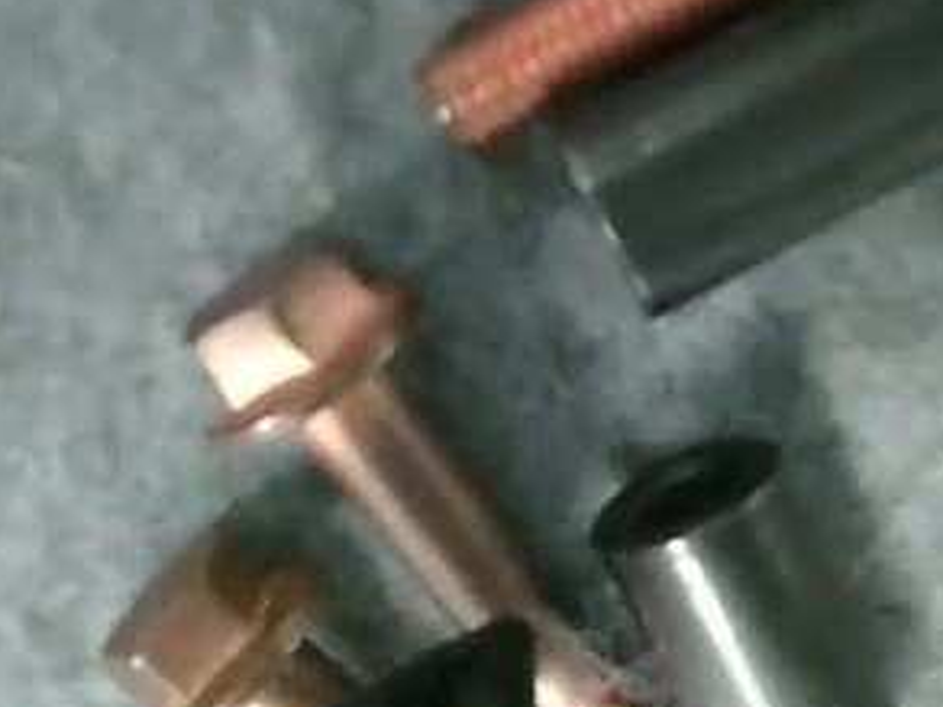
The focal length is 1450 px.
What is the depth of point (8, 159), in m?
0.12
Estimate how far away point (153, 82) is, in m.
0.12
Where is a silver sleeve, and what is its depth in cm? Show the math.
Position in the image: (770, 669)
Endpoints: (667, 696), (854, 602)
Apparent size = √((854 − 667)² + (696 − 602)²) = 209 px
Real size ≈ 1.9 cm
Depth = focal length × real size / apparent size = 1450 × 1.9 / 209 = 13.2 cm
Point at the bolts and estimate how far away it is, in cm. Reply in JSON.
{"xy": [424, 492], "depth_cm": 12.2}
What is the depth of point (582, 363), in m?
0.13
